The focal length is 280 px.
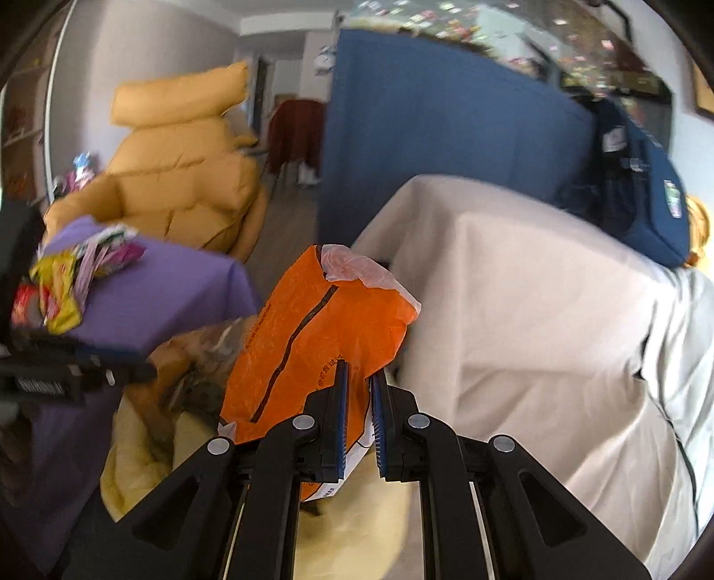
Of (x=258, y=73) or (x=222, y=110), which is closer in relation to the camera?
(x=222, y=110)

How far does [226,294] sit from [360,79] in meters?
0.417

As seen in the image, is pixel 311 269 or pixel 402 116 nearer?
pixel 311 269

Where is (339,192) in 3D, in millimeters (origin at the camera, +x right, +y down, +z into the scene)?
(-34, -200, 483)

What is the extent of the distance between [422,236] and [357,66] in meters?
0.327

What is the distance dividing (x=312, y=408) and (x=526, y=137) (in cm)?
57.9

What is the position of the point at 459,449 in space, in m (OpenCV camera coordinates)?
(0.028, 0.041, 0.065)

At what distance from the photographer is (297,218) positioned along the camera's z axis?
2097 millimetres

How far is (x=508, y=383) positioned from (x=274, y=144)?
2109mm

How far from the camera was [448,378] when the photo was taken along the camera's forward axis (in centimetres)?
26.5

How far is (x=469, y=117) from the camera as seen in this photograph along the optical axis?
38.6 cm

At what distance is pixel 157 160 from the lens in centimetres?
75.5

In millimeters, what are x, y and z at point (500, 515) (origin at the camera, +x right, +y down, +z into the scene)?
(35, 53, 46)

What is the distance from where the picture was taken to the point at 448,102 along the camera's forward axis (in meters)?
0.372

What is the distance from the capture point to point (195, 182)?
80.9 centimetres

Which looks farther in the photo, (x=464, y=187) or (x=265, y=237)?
(x=265, y=237)

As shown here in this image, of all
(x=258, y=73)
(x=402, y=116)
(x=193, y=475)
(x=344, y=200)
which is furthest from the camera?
(x=258, y=73)

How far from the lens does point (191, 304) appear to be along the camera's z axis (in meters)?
0.311

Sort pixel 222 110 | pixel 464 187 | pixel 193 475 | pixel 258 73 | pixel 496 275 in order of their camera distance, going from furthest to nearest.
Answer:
pixel 258 73 → pixel 222 110 → pixel 464 187 → pixel 496 275 → pixel 193 475

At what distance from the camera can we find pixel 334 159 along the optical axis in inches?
17.63

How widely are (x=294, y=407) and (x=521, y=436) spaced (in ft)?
0.925

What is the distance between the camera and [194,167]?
814 millimetres

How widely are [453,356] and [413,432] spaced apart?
0.676ft
